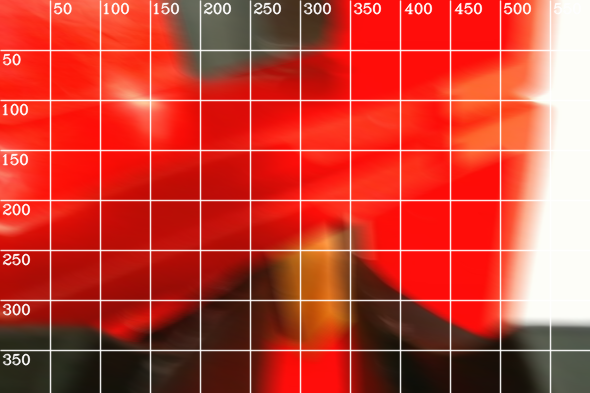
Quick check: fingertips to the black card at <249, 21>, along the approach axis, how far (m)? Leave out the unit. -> 0.045
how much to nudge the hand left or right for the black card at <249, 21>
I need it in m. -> 0.019 left
